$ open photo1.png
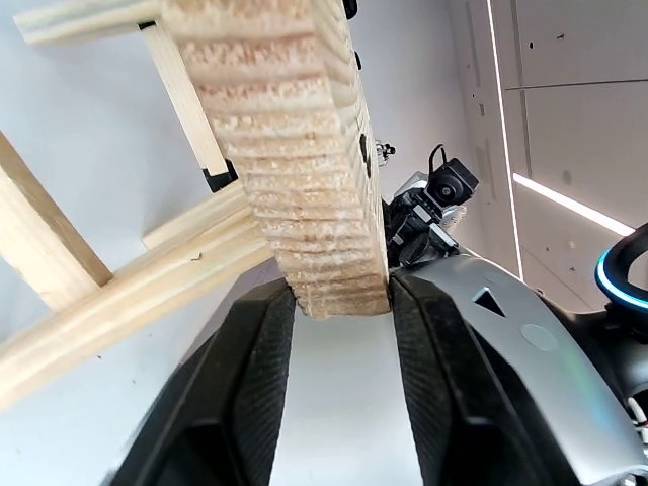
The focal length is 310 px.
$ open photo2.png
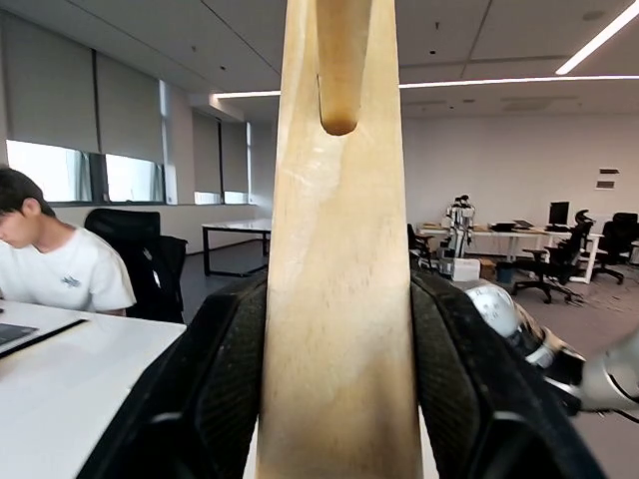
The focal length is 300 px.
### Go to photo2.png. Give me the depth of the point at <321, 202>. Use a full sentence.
The camera's distance to the point at <321, 202> comes out to 8.5 cm.

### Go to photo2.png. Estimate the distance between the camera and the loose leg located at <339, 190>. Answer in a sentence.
The estimated depth of the loose leg located at <339, 190> from the camera is 8.6 cm.

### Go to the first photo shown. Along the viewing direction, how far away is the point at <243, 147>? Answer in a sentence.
The camera is separated from the point at <243, 147> by 6.8 cm.

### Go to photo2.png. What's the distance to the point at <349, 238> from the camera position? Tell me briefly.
The point at <349, 238> sits 8.3 cm from the camera.

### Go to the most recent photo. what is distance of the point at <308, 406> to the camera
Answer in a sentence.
Along the camera's viewing axis, the point at <308, 406> is 7.4 cm out.

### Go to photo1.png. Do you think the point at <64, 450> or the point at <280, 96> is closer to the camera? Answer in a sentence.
Out of the point at <64, 450> and the point at <280, 96>, closest to the camera is the point at <280, 96>.

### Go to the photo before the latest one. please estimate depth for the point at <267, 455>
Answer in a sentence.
In camera coordinates, the point at <267, 455> has a depth of 6.4 cm.

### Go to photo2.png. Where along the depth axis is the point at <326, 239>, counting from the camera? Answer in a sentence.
The camera sees the point at <326, 239> at a depth of 8.2 cm.

